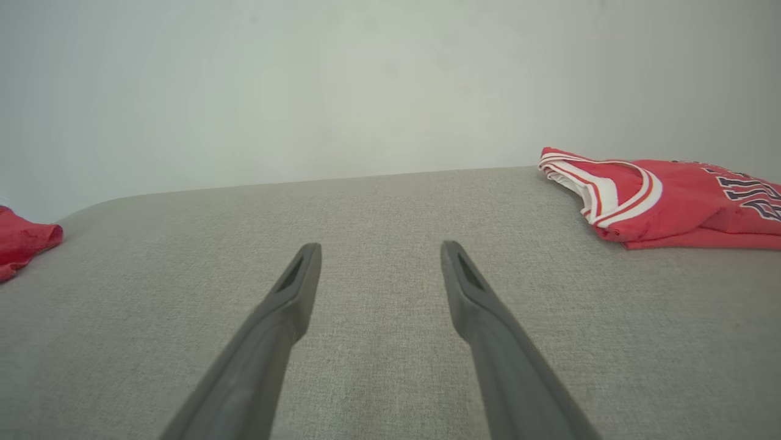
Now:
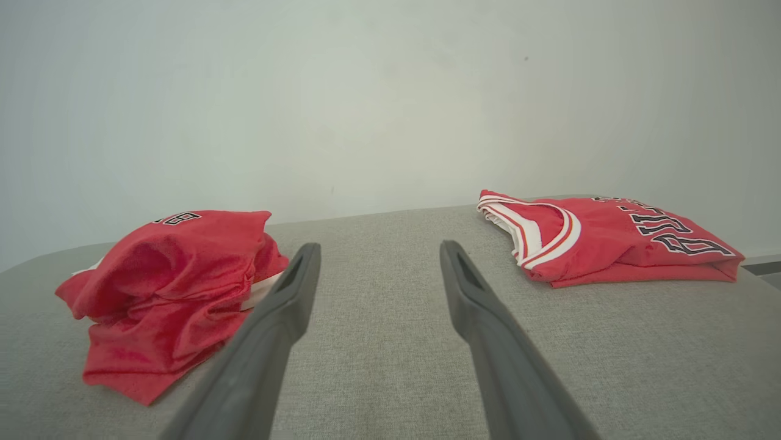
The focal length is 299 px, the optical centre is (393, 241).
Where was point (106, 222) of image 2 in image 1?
[157, 174]
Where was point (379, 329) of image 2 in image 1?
[438, 279]
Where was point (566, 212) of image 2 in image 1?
[645, 171]
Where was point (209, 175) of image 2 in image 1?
[255, 130]
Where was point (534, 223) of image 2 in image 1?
[610, 181]
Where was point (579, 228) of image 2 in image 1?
[660, 187]
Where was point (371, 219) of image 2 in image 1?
[421, 176]
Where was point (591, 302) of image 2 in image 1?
[672, 266]
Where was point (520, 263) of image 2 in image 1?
[592, 221]
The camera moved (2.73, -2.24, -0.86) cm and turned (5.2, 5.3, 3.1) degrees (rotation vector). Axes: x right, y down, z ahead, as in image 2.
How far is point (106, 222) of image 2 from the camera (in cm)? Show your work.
Same point in image 1: (157, 174)
Lens distortion: too large to triangulate
Estimated depth ≈ 65.8 cm
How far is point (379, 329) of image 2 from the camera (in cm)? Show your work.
Same point in image 1: (438, 279)
Lens distortion: small
Without the rotation = (438, 279) rotated by (-5.2, -5.3, -3.1) degrees = (413, 305)
Parallax in x = 413 - 379 = 34 px
Pixels from centre = 413 - 393 = 20 px
Depth = (focal length · move right - pixels from centre · move ahead) / parallax = (299 · 2.73 - 20 · (-0.86)) / 34 = (816.27 - (-17.2)) / 34 = 833.47 / 34 = 24.5 cm
